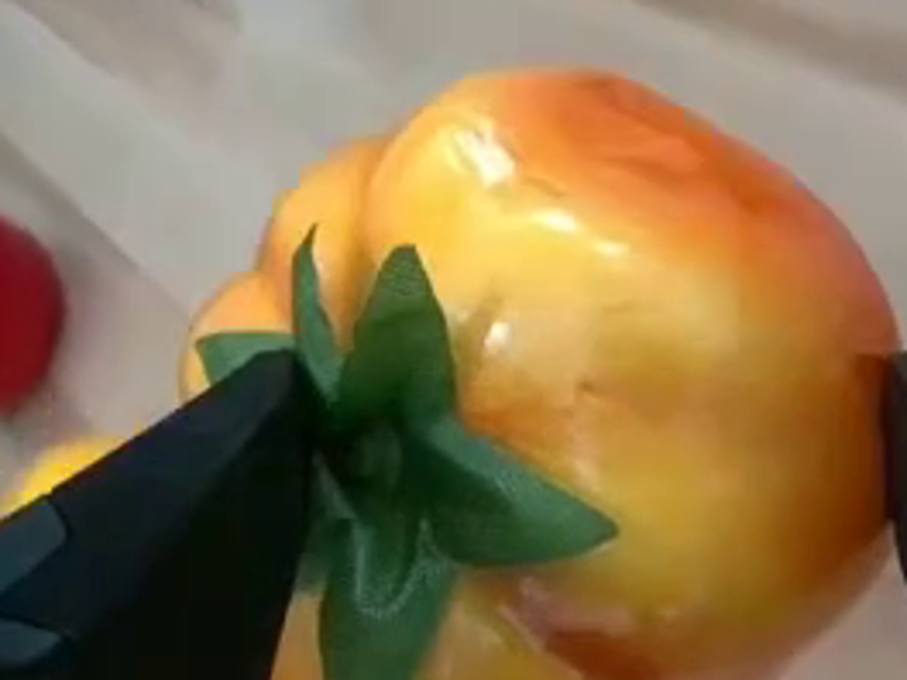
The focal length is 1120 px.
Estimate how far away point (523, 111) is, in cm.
11.1
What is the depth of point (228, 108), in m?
0.349
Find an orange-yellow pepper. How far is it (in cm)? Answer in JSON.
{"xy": [572, 386], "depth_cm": 9.5}
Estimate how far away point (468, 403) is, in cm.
9.6
